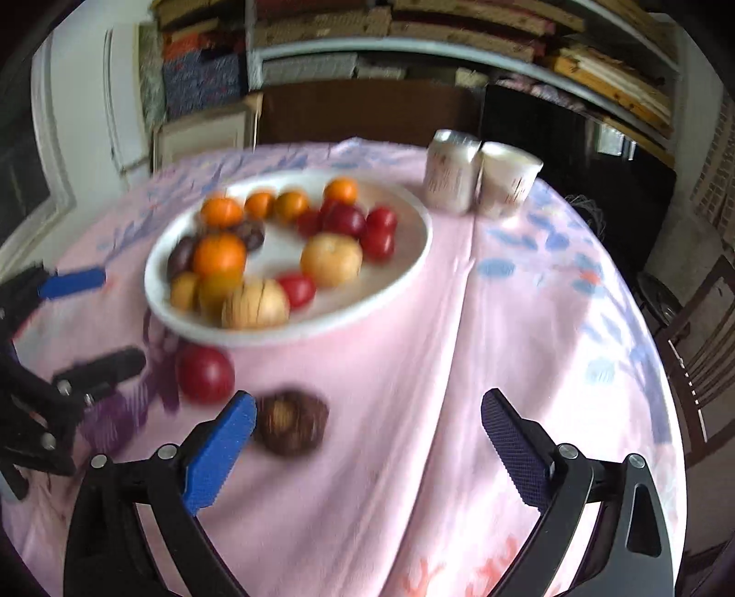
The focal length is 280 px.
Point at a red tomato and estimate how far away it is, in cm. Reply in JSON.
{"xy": [299, 287], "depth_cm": 17.8}
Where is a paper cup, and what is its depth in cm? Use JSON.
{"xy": [509, 168], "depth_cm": 24.3}
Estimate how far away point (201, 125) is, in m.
0.88
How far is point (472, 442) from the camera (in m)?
0.14
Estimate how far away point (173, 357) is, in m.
0.17
